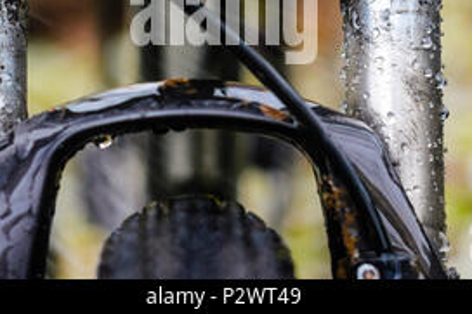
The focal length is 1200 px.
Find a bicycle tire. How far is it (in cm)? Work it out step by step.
Location: (195, 243)
Opposite edges: (106, 243), (285, 245)
Size in pixels = sqrt((285 - 106)^2 + (245 - 243)^2) = 179 px
Real size: about 5.1 cm
Distance from the camera = focal length * real size / size in pixels = 1200 * 5.1 / 179 = 34.2 cm
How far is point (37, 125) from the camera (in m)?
0.363
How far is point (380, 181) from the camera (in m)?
0.357
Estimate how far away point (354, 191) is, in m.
0.344
